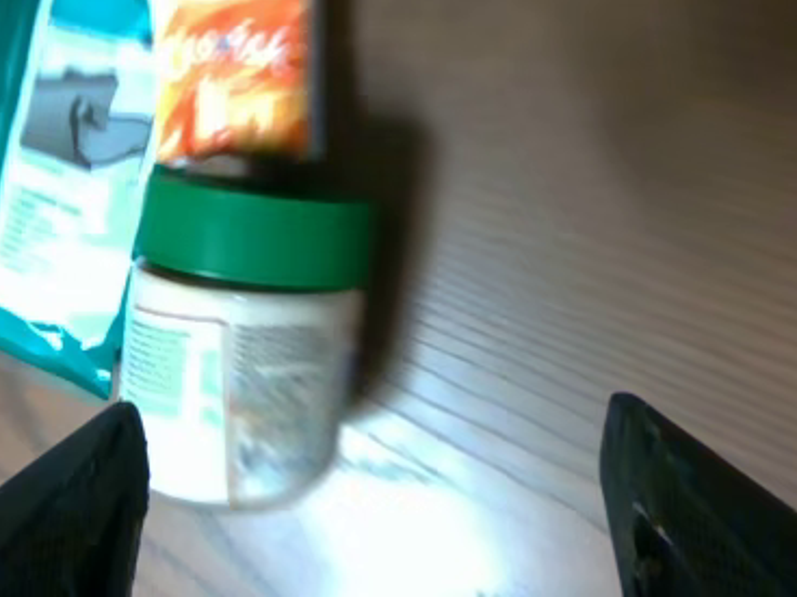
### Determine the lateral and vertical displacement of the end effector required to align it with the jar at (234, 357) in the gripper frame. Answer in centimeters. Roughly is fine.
3 cm to the left, 4 cm down

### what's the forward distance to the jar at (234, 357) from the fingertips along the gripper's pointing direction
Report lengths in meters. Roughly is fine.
0.07 m

